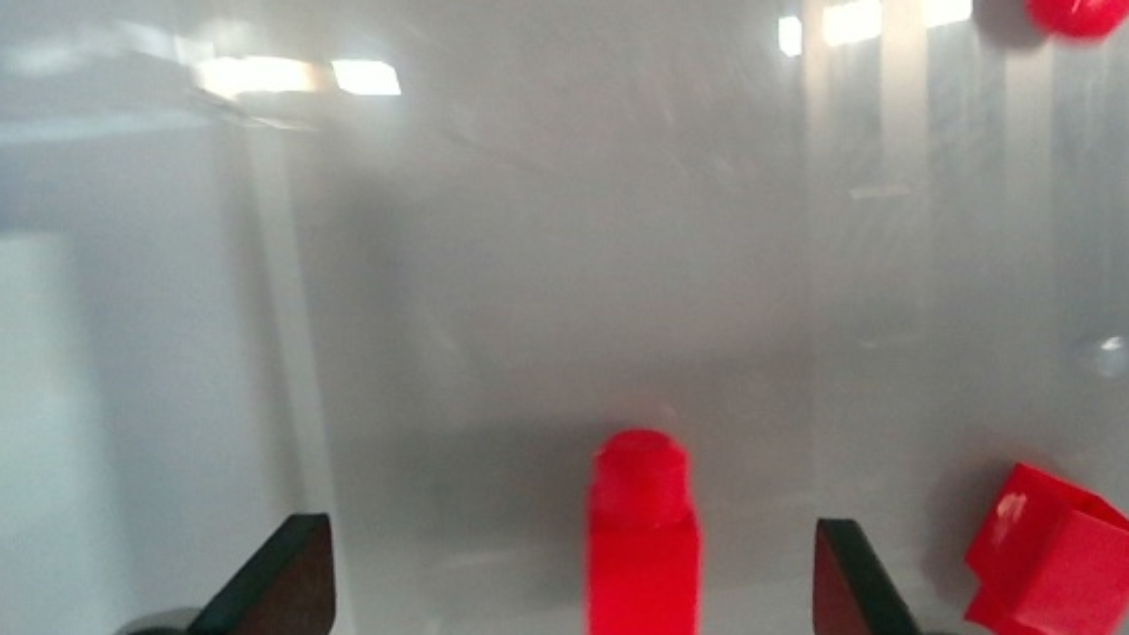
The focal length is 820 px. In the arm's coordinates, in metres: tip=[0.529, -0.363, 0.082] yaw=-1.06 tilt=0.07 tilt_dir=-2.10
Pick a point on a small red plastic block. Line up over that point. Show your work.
Small red plastic block: at (642, 543)
Going straight down, the gripper lands at: (580, 421)
Offset right in the picture ≈ 0.017 m
Offset up in the picture ≈ -0.023 m
Picture right, in the arm's axes = (cos(yaw), sin(yaw)) = (cos(-1.06), sin(-1.06)) = (0.489, -0.872)
Picture up, in the arm's axes = (-sin(yaw), cos(yaw)) = (0.872, 0.489)
Move = offset right × picture right + offset up × picture up = 0.017 × (0.489, -0.872) + (-0.023) × (0.872, 0.489) = (-0.012, -0.026) m
Target = tip + move = (0.529, -0.363) + (-0.012, -0.026) = (0.517, -0.389) m
Length of the move = √((-0.012)² + (-0.026)²) = 0.029 m
Lined up to begin with (within 0.02 m)? 0.029 ≥ 0.02, so no
